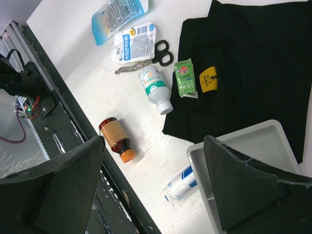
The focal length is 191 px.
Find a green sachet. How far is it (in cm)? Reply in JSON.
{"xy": [186, 78], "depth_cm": 35.6}
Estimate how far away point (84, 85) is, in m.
0.500
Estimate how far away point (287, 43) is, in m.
0.310
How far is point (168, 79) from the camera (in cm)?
41.0
